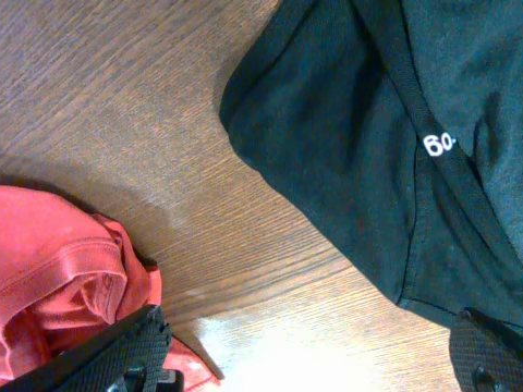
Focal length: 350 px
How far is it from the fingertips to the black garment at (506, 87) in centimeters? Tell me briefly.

13.6 cm.

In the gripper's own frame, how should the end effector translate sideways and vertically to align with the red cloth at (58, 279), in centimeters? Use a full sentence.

The gripper should go 16.6 cm to the left and 7.6 cm down.

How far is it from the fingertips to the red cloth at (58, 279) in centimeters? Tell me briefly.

21.5 cm.

